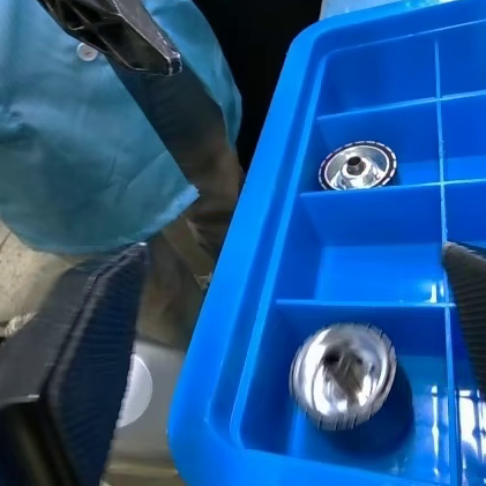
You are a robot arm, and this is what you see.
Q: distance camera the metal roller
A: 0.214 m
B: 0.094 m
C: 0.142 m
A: C
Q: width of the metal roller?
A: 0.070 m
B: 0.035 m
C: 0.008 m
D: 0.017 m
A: B
